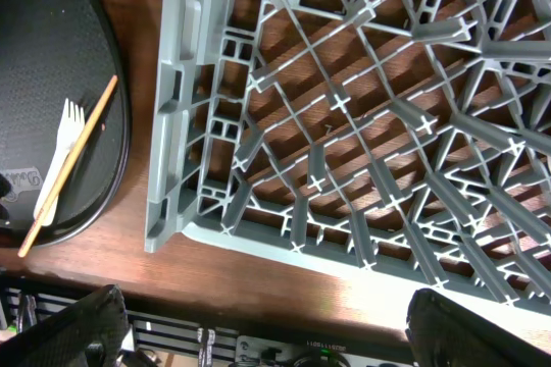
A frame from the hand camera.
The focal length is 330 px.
Operator: If this photo were cut into a left photo and a right photo, which one, left or right, would the fork seen at (x=71, y=122) mostly be missing from?
Robot: right
Operator: With the gripper at the image centre, which of its sides is more likely to bump the fork seen at (x=71, y=122), left or right?
Robot: left
